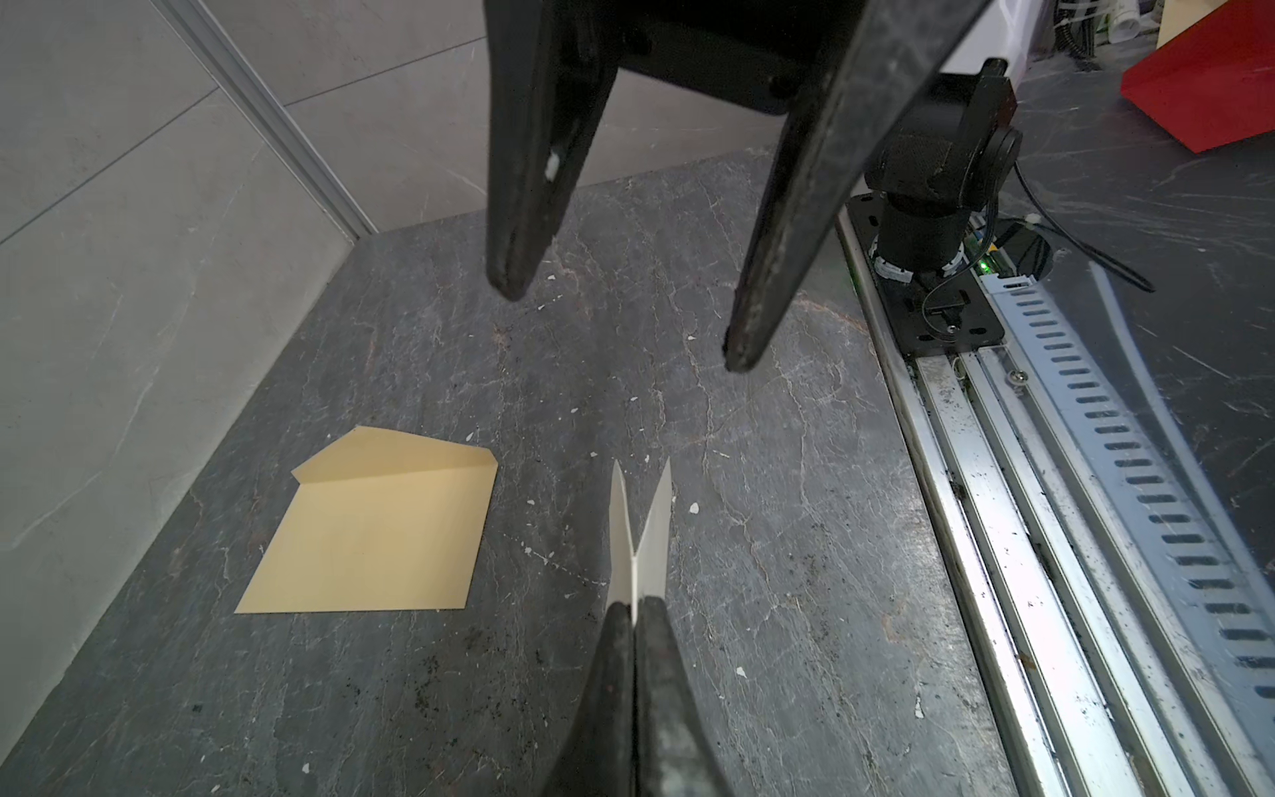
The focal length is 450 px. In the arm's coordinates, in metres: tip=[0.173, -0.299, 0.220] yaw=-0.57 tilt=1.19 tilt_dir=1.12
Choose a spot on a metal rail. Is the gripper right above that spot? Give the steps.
Metal rail: at (1025, 554)
Where the gripper would land: (745, 725)
Gap right in the picture: about 0.172 m
Gap up in the picture: about 0.069 m
Picture right, in the arm's axes = (cos(yaw), sin(yaw)) = (cos(-0.57), sin(-0.57)) = (0.842, -0.540)
Picture up, in the arm's axes = (-sin(yaw), cos(yaw)) = (0.540, 0.842)
Move = gap right * picture right + gap up * picture up = 0.172 * (0.842, -0.540) + 0.069 * (0.540, 0.842) = (0.182, -0.035) m
Target = tip + move = (0.173, -0.299) + (0.182, -0.035) = (0.355, -0.334) m
Length of the move = sqrt(0.182^2 + (-0.035)^2) = 0.185 m
Lined up (within 0.02 m)? 0.185 >= 0.02, so no
